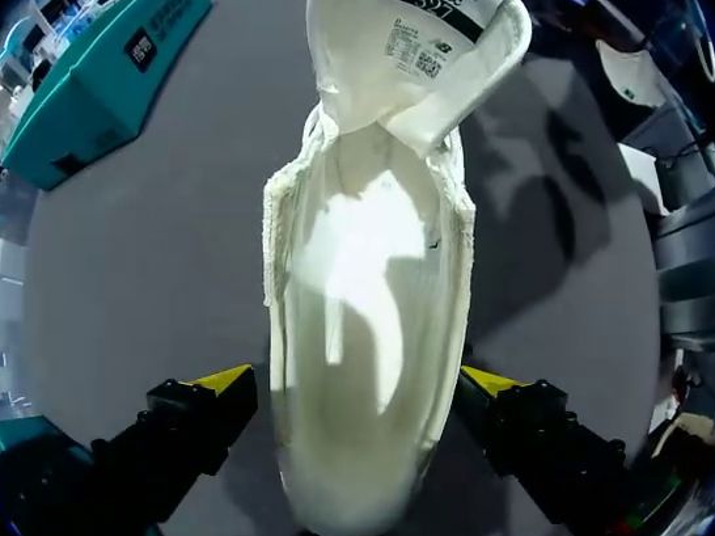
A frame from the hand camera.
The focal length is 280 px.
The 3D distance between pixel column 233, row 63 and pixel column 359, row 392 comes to 37 cm.
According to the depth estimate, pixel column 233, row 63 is 25 cm from the camera.
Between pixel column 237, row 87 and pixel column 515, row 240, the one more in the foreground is pixel column 515, row 240.
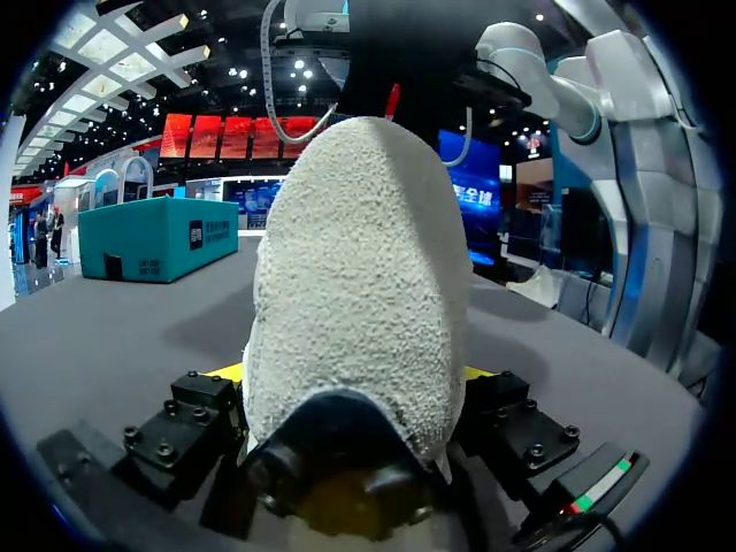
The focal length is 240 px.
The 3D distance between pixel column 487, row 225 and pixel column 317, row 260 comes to 316 cm.
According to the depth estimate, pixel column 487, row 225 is 271 cm from the camera.
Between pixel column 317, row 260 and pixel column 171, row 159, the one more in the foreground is pixel column 317, row 260.
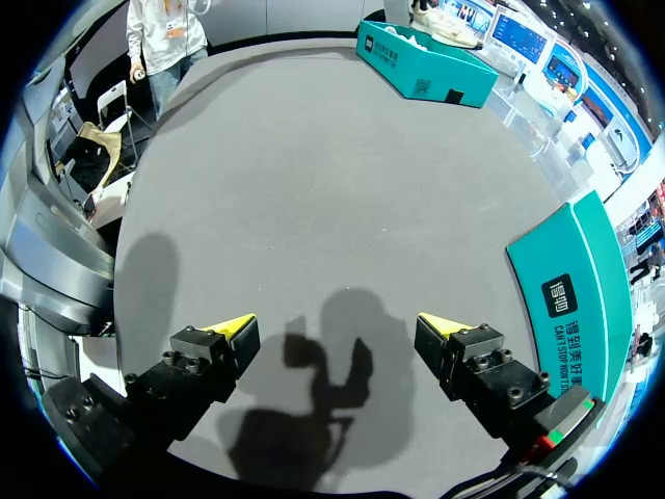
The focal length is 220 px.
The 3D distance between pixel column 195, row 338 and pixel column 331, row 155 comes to 31 cm.
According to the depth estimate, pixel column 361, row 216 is 28 cm from the camera.
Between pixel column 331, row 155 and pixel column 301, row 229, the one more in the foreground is pixel column 301, row 229.
